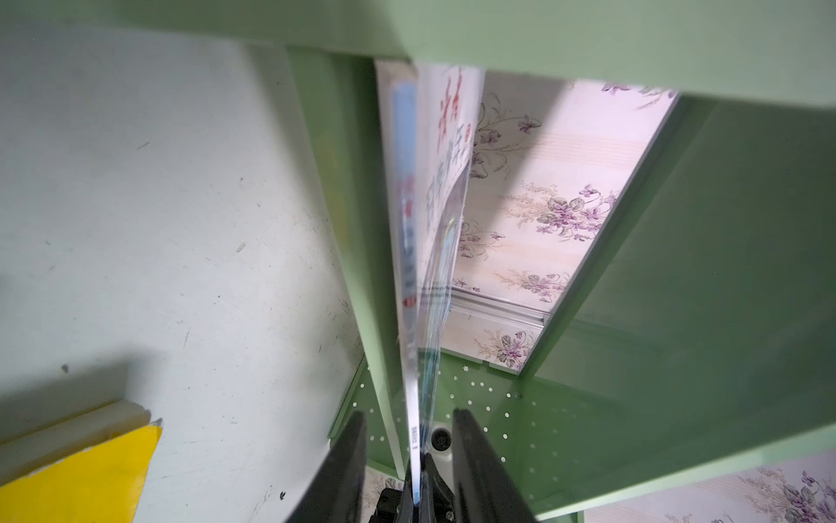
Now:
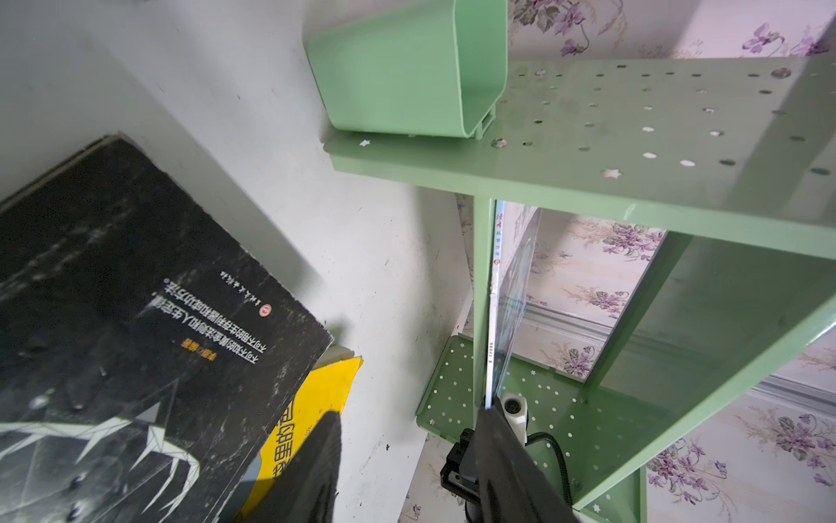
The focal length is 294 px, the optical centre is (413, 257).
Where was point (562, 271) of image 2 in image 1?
[494, 254]
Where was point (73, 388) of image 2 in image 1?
out of view
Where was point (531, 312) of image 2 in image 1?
[463, 299]
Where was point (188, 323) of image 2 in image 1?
out of view
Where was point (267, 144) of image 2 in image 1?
out of view
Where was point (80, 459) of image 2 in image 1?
out of view
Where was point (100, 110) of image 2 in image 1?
out of view
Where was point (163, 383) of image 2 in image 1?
out of view
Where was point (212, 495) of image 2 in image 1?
out of view
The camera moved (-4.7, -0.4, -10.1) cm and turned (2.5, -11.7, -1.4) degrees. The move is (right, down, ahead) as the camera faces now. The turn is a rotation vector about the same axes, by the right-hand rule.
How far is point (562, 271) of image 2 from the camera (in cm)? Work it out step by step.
Same point in image 1: (494, 254)
Lens distortion: small
With the camera's turn undone = (494, 254) rotated by (-2.5, 11.7, 1.4) degrees = (563, 270)
Disparity in x = 563 − 562 = 1 px, too small to triangulate
Depth ≈ 63.7 cm
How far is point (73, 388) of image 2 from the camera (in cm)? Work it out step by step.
Same point in image 1: out of view, so can't triangulate
Depth ≈ 9.8 cm
